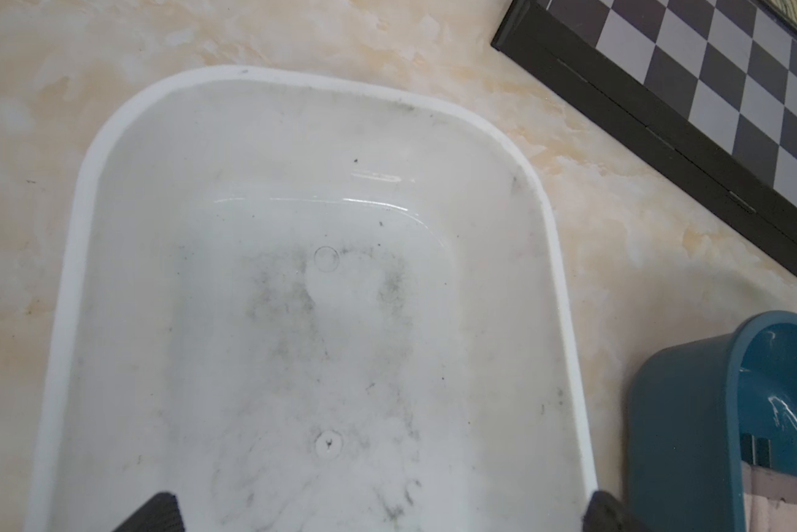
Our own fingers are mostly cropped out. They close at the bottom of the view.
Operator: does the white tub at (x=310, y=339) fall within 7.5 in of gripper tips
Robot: Yes.
